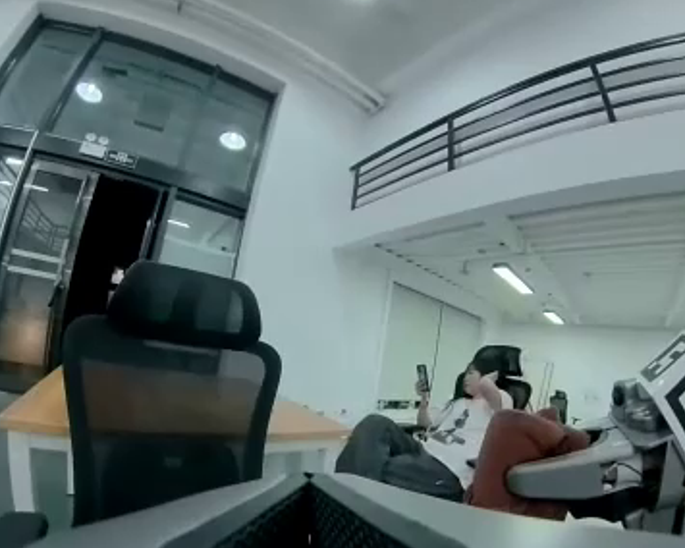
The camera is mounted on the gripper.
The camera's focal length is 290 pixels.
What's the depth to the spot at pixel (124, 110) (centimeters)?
Close to 261.6cm.

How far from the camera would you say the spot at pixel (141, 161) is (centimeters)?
Estimated at 263.6cm.

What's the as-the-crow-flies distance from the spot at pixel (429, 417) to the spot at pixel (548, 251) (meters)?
Looks like 2.751m.

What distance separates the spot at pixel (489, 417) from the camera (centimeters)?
The depth is 122.4cm.

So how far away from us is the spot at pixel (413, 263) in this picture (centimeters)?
That's 460.0cm.

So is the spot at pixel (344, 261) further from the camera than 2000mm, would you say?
Yes

